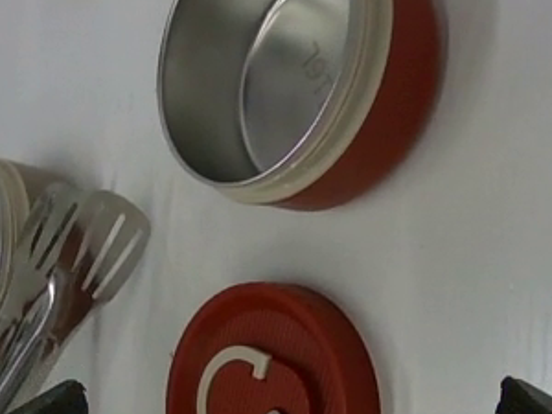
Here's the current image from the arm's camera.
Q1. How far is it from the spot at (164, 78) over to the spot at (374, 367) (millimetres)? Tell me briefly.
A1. approx 153 mm

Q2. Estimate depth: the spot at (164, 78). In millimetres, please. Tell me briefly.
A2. 323 mm or so.

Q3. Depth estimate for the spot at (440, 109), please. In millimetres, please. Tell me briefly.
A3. The camera is 282 mm from the spot at (440, 109).

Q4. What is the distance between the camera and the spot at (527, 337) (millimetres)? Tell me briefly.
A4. It's roughly 241 mm from the lens.

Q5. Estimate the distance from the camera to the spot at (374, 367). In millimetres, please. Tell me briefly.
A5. It's roughly 285 mm from the lens.

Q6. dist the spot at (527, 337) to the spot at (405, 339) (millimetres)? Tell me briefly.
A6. Estimated: 50 mm.

